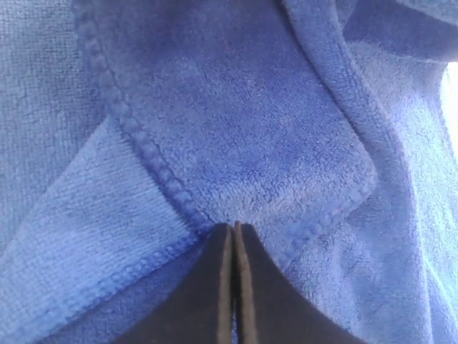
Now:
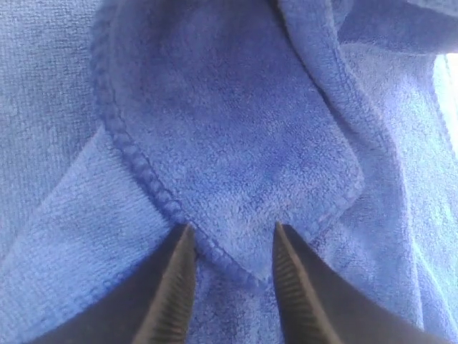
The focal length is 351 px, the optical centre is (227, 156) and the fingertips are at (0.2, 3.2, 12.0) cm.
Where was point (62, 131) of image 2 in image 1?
[71, 116]
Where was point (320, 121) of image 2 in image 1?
[332, 117]
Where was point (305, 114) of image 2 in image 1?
[317, 109]
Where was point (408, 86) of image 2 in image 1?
[413, 91]
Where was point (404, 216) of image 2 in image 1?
[412, 218]
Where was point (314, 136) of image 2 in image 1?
[326, 131]
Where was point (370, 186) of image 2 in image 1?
[378, 187]
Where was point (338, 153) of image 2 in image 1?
[352, 147]
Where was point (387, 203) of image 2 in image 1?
[395, 204]
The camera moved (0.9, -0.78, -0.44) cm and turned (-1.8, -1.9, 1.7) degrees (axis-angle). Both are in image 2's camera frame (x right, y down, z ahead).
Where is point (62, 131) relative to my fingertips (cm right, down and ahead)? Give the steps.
Same point in image 1: (71, 116)
Lens distortion: small
Corrected for the turn = (71, 116) rotated by (1.8, 1.9, -1.7) degrees = (83, 110)
Disparity in x = 83 − 62 = 21 px
Pixels from centre = 83 − 227 = -144 px
Depth = (focal length × move right − pixels from centre × move ahead) / disparity = (351 × 0.9 − (-144) × (-0.44)) / 21 = (315.9 − 63.36) / 21 = 252.54 / 21 = 12.0 cm
Right of the camera = (x − centre x) × depth / focal length = (62 − 227) × 12.0 / 351 = -5.6 cm
Down from the camera = (y − centre y) × depth / focal length = (131 − 156) × 12.0 / 351 = -0.9 cm
Offset = (right, down, depth) − fingertips = (-5.6, -0.9, 12.0) − (0.2, 3.2, 12.0) = (-5.8, -4.1, 0.0) cm
Would the fingertips close on that exact spot? no
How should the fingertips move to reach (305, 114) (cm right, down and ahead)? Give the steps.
Same point in image 1: (317, 109)
Lens distortion: small
Corrected for the turn = (317, 109) rotated by (1.8, 1.9, -1.7) degrees = (328, 94)
Disparity in x = 328 − 305 = 23 px
Pixels from centre = 328 − 227 = 101 px
Depth = (focal length × move right − pixels from centre × move ahead) / disparity = (351 × 0.9 − 101 × (-0.44)) / 23 = (315.9 − (-44.44)) / 23 = 360.34 / 23 = 15.7 cm
Right of the camera = (x − centre x) × depth / focal length = (305 − 227) × 15.7 / 351 = 3.5 cm
Down from the camera = (y − centre y) × depth / focal length = (114 − 156) × 15.7 / 351 = -1.9 cm
Offset = (right, down, depth) − fingertips = (3.5, -1.9, 15.7) − (0.2, 3.2, 12.0) = (3.3, -5.1, 3.7) cm
Would the fingertips close on that exact spot? no
